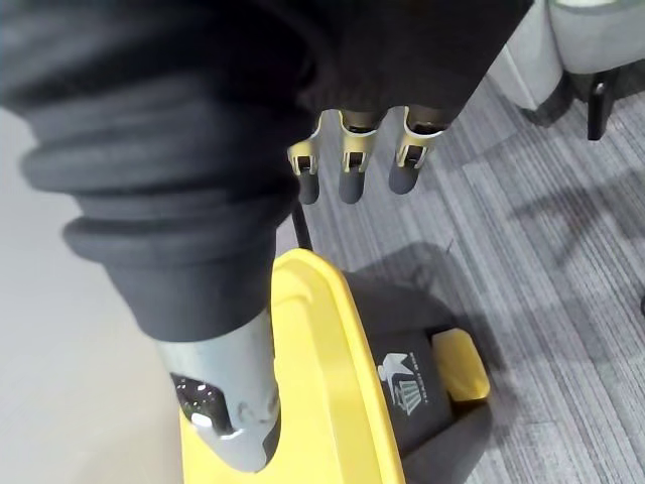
How far does the camera sit from the surface at (x=505, y=392), in cm? Number only.
55.1

how far is it the pedal seen at (x=462, y=365) to the surface at (x=197, y=296)
Answer in cm. Number only.
61.6

Give the depth of the pedal seen at (x=462, y=365) relative to the camera. Answer in cm. Number only.
55.7

Could you estimate how far the surface at (x=516, y=271) is from the camera, in cm? Number only.
57.0

Tell me the distance from the viewpoint to the surface at (x=197, y=296). Answer in cm. Number only.
5.2

How far away from the viewer does the surface at (x=501, y=113) sit, in cm? Number only.
63.0

